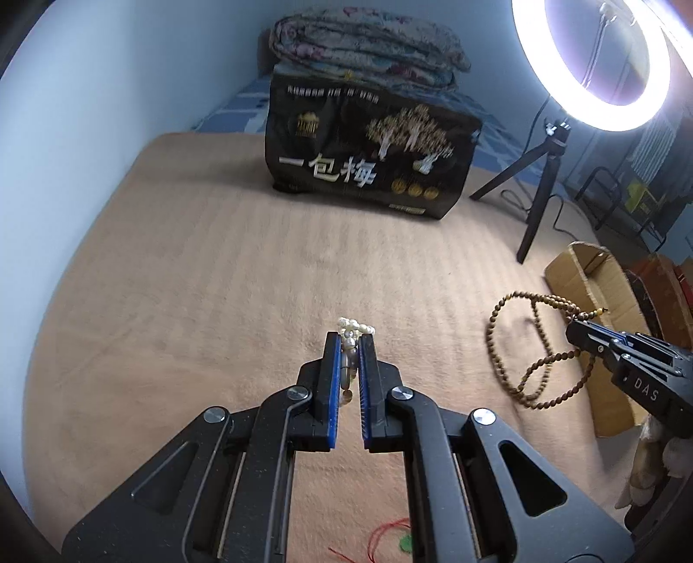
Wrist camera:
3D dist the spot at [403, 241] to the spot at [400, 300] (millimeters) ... 82
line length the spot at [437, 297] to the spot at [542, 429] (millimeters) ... 184
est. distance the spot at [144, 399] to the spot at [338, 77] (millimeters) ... 1050
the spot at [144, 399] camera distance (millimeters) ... 149
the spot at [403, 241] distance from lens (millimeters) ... 298
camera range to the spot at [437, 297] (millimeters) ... 257
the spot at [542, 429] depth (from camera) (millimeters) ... 177
